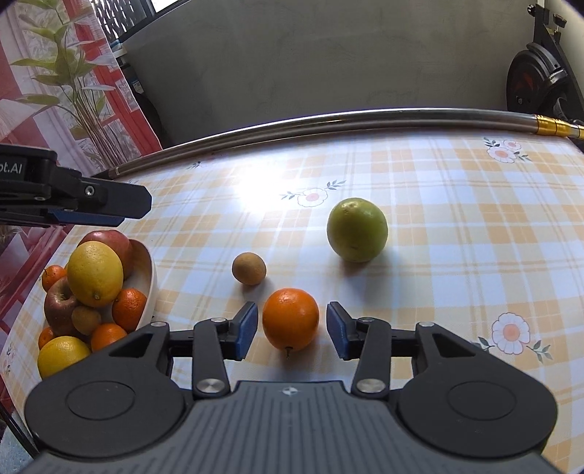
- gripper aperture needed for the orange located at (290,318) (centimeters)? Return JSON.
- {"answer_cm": 3.2}
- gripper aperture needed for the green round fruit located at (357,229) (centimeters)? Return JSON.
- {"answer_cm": 4.7}
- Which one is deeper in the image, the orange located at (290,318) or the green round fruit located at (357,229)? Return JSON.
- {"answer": "green round fruit"}
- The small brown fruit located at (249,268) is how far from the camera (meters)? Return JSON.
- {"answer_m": 0.205}
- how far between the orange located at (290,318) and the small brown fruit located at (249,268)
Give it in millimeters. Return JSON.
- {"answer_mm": 79}
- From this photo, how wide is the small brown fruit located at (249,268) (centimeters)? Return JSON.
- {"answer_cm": 2.8}
